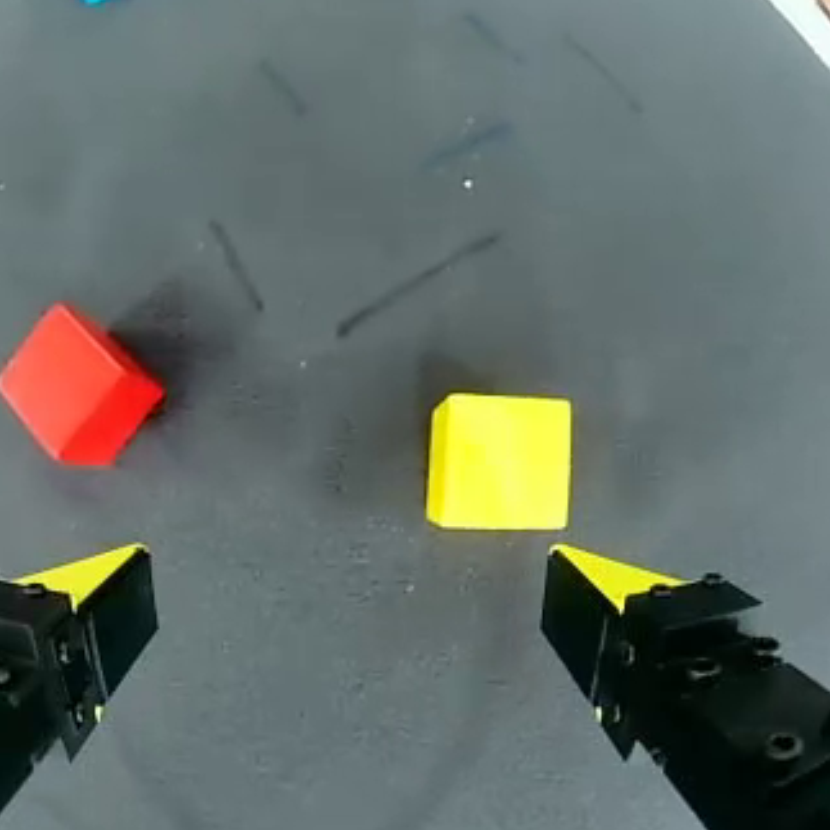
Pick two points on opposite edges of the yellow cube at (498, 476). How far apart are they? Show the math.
Physical size ≈ 3.1 cm
Endpoints: (498, 394), (498, 530)
Size in the image = 530 − 394 = 136 px
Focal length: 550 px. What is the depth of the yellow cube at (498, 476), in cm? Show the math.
Depth = focal length × physical size ÷ size in the image = 550 × 3.1 ÷ 136 = 12.5 cm
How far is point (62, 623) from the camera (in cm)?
6.3
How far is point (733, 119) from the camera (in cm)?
17.9
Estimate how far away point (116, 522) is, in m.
0.143
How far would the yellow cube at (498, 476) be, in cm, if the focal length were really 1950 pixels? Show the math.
Depth = focal length × physical size ÷ size in the image = 1950 × 3.1 ÷ 136 = 44.4 cm
